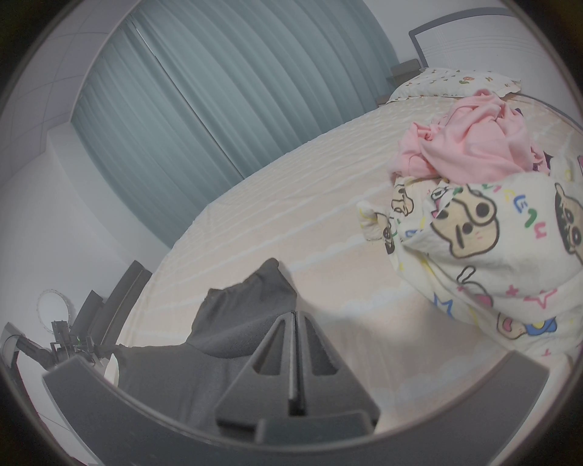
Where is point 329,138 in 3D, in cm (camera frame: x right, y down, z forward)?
(18.3, -46.1, 68.5)

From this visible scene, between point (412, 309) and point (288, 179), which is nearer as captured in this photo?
point (412, 309)

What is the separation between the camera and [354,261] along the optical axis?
162 mm

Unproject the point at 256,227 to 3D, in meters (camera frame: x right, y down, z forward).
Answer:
(-0.079, -0.012, 0.350)

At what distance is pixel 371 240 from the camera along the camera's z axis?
16.7 cm

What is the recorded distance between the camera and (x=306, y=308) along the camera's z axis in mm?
151

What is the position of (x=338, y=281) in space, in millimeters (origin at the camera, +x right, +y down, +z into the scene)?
(48, 50, 155)

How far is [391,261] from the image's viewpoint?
131mm

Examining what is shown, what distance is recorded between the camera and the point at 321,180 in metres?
0.35

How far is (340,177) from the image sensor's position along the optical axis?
0.32 m

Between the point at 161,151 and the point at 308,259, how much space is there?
1853mm

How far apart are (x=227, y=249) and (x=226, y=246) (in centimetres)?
2.2

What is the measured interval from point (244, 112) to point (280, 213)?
1.20 metres

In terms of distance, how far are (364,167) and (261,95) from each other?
120.0 centimetres

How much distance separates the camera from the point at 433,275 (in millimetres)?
95

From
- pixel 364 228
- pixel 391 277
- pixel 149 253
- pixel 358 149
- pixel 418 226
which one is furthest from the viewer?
pixel 149 253

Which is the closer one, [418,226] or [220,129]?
[418,226]

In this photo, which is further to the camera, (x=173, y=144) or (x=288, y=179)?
(x=173, y=144)

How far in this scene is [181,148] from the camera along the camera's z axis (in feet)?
3.89

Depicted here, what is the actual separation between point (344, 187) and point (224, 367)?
1.052ft

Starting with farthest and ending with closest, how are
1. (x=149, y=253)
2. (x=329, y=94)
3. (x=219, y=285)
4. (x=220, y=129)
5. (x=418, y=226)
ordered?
(x=149, y=253) > (x=220, y=129) > (x=329, y=94) > (x=219, y=285) > (x=418, y=226)

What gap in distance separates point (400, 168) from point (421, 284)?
0.407 ft

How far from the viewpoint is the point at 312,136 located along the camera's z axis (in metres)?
1.15
